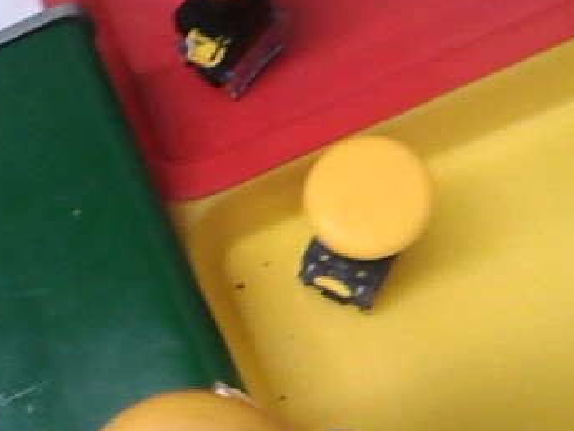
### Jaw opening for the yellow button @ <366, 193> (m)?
0.038 meters

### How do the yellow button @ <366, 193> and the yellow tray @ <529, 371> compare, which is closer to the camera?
the yellow button

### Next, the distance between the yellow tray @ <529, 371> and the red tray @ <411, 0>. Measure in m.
0.159 meters

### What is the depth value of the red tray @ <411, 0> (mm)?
343 millimeters

